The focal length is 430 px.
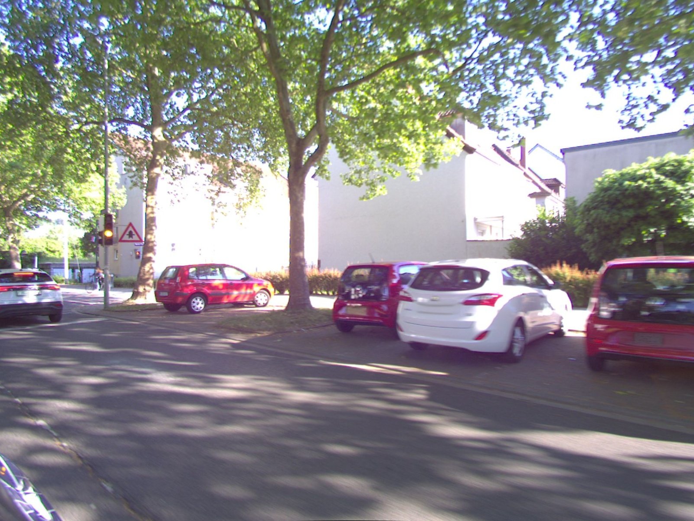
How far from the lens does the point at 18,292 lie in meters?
11.1

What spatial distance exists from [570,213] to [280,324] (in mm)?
12705

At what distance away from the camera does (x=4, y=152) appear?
3181cm

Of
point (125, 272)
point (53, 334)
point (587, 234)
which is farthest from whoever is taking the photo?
point (125, 272)

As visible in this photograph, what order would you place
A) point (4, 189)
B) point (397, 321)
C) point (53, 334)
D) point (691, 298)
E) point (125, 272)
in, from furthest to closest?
point (125, 272) → point (4, 189) → point (53, 334) → point (397, 321) → point (691, 298)

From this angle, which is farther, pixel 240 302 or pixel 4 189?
pixel 4 189

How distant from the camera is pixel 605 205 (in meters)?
13.3

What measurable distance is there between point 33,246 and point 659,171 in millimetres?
82929

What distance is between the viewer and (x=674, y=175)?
12.7 metres

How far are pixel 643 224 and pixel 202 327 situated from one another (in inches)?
505

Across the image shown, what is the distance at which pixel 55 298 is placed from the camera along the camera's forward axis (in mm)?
11741

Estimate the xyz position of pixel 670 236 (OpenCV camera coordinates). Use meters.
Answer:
(9.68, -0.69, 12.78)

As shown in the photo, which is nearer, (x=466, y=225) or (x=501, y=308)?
(x=501, y=308)

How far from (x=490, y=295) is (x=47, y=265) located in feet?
230

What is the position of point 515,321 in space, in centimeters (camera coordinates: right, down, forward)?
(233, 83, 595)

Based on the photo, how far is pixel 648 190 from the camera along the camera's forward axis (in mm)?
12804

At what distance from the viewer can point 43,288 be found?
11.5 metres

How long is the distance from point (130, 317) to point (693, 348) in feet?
43.0

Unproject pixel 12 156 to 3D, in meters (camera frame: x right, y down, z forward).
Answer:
(-22.20, -6.68, 29.15)

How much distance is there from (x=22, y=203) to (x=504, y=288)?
39.0m

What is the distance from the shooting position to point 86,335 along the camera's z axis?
32.1 feet

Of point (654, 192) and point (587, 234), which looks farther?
point (587, 234)

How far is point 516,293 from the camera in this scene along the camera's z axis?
6.18 m
